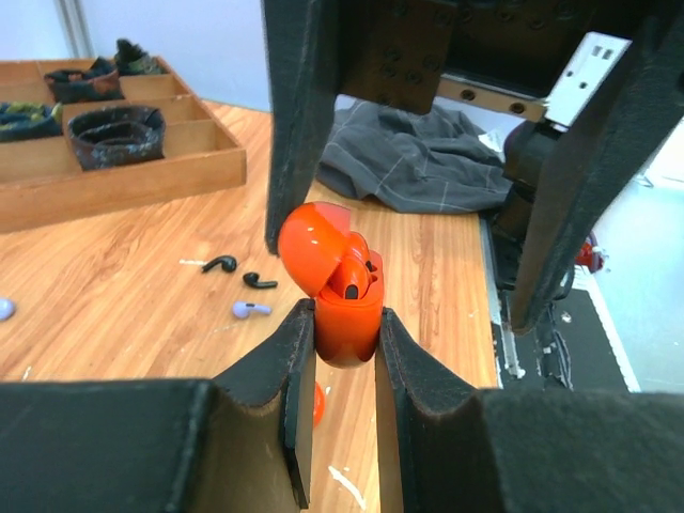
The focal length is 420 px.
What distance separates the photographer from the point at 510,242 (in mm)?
488

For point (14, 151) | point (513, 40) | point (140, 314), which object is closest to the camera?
point (513, 40)

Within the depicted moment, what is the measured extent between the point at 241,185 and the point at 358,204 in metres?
0.148

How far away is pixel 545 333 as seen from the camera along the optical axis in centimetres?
40.0

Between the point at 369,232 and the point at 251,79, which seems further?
the point at 251,79

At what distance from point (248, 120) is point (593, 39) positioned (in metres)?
0.482

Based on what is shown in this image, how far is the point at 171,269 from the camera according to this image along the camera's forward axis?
0.395 m

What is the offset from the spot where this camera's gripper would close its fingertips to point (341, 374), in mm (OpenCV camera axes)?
(-5, 73, 186)

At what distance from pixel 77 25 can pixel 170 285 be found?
65.1 centimetres

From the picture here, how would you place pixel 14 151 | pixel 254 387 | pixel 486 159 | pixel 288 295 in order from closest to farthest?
pixel 254 387 → pixel 288 295 → pixel 14 151 → pixel 486 159

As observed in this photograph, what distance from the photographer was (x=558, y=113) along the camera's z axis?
393 mm

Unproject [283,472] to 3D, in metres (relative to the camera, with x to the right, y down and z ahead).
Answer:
(-0.014, 0.046, 0.089)

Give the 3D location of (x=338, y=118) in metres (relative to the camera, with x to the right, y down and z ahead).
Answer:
(-0.015, -0.200, 0.586)

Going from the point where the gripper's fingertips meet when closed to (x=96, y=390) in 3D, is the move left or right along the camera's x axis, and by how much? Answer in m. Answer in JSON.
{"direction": "left", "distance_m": 0.020}

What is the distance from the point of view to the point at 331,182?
53.3cm

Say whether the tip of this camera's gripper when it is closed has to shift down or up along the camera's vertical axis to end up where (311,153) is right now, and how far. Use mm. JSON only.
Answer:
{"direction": "up", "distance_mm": 55}

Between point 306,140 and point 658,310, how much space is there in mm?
480

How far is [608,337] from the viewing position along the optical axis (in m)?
0.405

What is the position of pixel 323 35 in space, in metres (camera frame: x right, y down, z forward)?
(-0.007, -0.064, 0.119)

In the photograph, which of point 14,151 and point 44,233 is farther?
point 14,151

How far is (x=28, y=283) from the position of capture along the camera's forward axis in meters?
0.358

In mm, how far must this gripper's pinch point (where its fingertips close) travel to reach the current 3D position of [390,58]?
93

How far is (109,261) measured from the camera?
0.392m

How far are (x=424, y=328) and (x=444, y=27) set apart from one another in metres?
0.288

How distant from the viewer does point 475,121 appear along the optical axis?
735mm

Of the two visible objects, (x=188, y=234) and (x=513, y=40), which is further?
(x=188, y=234)

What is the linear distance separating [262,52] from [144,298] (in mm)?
536
